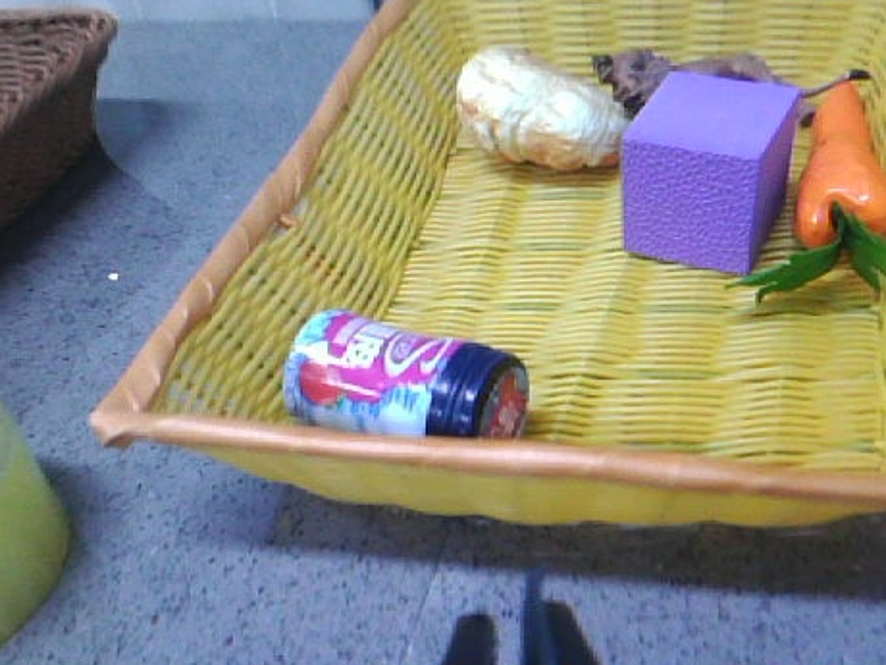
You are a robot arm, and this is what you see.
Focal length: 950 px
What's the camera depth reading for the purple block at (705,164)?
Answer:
Somewhere near 39.3 centimeters.
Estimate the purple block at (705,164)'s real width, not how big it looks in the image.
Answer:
It's about 7.7 centimeters across.
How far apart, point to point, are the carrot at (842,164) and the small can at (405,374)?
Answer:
Estimated: 21.9 centimeters.
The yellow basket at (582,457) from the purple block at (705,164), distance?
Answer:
approx 18.2 centimeters
